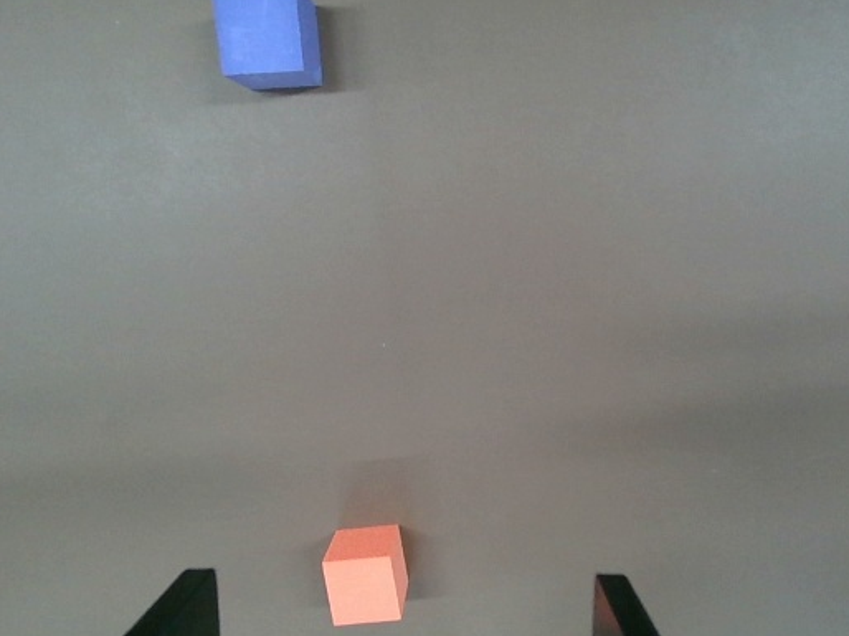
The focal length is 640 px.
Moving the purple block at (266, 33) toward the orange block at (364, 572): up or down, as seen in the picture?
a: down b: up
a
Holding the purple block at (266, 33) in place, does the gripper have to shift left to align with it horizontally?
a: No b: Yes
b
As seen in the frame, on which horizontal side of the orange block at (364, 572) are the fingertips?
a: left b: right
b
